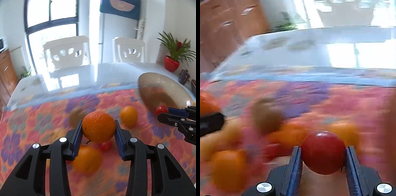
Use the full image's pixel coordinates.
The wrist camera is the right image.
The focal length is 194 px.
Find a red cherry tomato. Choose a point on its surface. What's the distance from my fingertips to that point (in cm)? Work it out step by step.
Where the fingertips would meet: at (322, 158), depth ≈ 12.9 cm
Red cherry tomato: at (323, 156), depth ≈ 11.6 cm
Forward = object depth − fingertip depth = 11.6 − 12.9 = -1.3 cm
Right of the fingertips ≈ 0.0 cm
Down from the fingertips ≈ -0.5 cm
Distance = √(forward² + right² + down²) = √((-1.3)² + 0.0² + (-0.5)²) = 1.4 cm
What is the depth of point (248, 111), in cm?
35.5
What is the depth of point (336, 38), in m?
0.517
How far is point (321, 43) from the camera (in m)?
0.514
